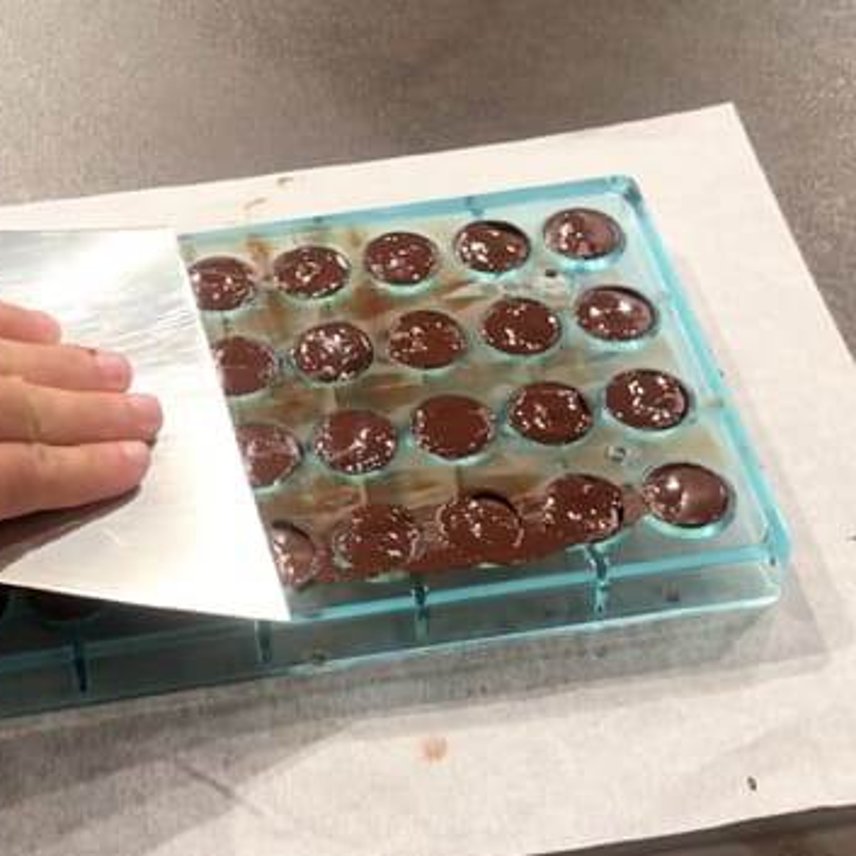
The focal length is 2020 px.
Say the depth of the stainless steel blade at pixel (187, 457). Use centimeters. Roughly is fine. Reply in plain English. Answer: I'd say 56 centimeters.
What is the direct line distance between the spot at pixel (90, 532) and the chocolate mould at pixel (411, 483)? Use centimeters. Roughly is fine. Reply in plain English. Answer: Just about 11 centimeters.
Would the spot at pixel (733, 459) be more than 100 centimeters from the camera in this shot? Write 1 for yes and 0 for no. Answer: 0
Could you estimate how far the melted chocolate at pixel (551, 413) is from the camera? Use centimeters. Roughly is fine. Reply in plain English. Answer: It's about 61 centimeters away.
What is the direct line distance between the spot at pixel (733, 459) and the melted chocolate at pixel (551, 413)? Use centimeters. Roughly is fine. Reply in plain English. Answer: My estimate is 6 centimeters.
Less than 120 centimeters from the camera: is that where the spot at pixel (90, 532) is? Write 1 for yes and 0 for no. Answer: 1
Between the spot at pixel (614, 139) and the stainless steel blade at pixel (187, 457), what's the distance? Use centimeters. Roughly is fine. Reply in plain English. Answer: Just about 24 centimeters.
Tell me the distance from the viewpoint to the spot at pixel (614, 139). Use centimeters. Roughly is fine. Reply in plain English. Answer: I'd say 72 centimeters.
